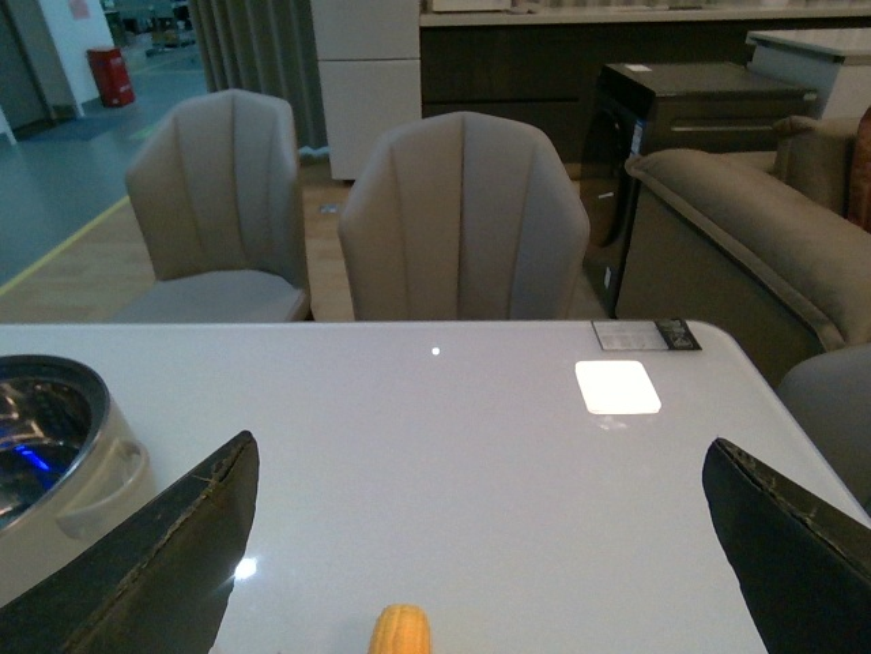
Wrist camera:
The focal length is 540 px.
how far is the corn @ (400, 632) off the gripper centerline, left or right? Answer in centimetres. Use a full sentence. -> To be in line with the corn @ (400, 632), the fingertips should slide 3.2 centimetres to the left.
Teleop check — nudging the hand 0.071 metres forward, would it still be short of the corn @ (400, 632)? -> Yes.
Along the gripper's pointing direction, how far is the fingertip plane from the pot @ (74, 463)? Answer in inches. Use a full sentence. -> Depth-wise, along the approach, the pot @ (74, 463) lies in front of the fingers by 8.0 inches.
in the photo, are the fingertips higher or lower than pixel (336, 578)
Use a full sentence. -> The fingertips are higher in the photo.
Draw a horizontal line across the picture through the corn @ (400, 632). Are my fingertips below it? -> No.
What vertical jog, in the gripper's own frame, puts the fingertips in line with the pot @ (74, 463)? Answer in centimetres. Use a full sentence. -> The up/down move of the end effector in its own frame that lines it up with the pot @ (74, 463) is 19.7 centimetres down.
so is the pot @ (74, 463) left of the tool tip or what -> Yes.
